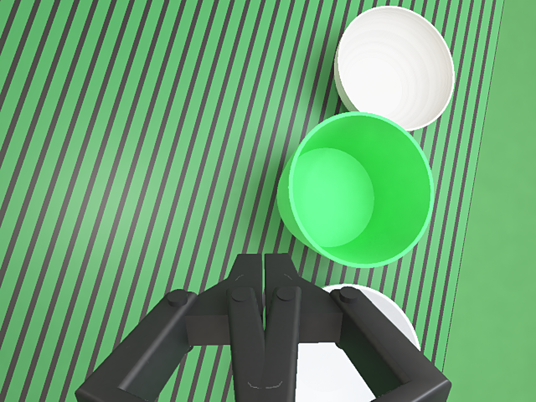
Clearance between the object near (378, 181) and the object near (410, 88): 1.2 centimeters
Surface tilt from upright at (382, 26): 29 deg
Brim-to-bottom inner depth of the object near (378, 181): 7.0 centimeters
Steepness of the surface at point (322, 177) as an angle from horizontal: 0 deg
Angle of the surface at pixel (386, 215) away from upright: 8 deg
